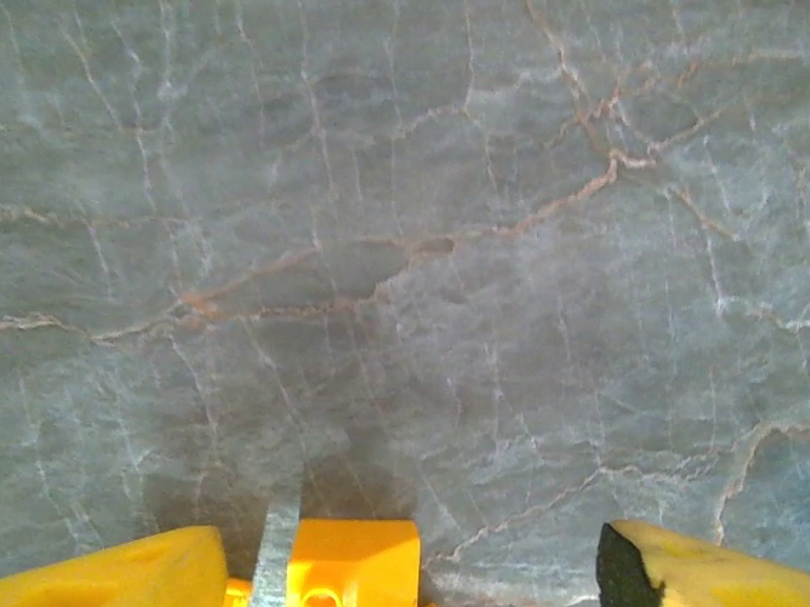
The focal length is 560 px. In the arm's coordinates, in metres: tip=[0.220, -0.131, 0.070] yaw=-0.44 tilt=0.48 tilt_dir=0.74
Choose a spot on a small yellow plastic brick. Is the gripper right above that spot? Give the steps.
Small yellow plastic brick: pixel (355, 570)
Where the gripper would land: (367, 468)
Error right in the picture ≈ -0.007 m
Error up in the picture ≈ -0.016 m
Picture right, in the arm's axes = (cos(yaw), sin(yaw)) = (cos(-0.44), sin(-0.44)) = (0.905, -0.426)
Picture up, in the arm's axes = (-sin(yaw), cos(yaw)) = (0.426, 0.905)
Move = error right · picture right + error up · picture up = -0.007 · (0.905, -0.426) + (-0.016) · (0.426, 0.905) = (-0.013, -0.011) m
Target = tip + move = (0.220, -0.131) + (-0.013, -0.011) = (0.207, -0.142) m
Length of the move = √((-0.013)² + (-0.011)²) = 0.017 m
Lined up (within 0.02 m)? 0.017 < 0.02, so yes
